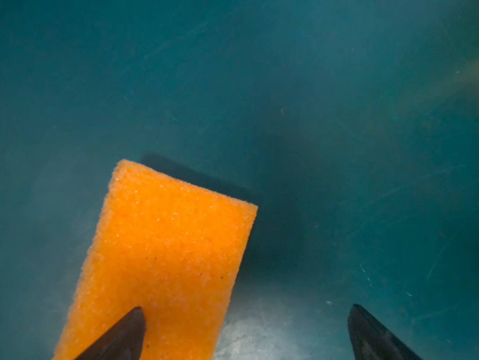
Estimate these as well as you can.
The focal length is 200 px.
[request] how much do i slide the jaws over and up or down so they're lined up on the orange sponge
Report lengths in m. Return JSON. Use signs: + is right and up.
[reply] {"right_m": -0.044, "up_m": 0.009}
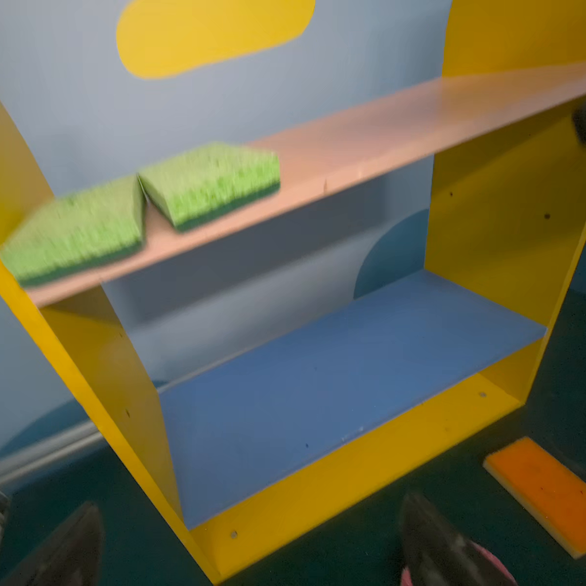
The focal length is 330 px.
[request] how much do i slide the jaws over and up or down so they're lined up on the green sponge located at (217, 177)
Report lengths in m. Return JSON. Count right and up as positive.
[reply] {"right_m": -0.015, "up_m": 0.073}
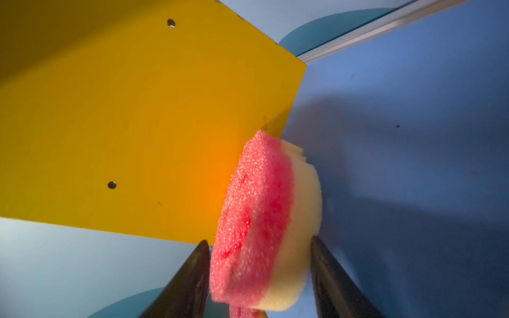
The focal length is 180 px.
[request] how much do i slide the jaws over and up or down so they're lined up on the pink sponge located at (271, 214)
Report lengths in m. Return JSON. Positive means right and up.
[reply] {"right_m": 0.009, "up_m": 0.014}
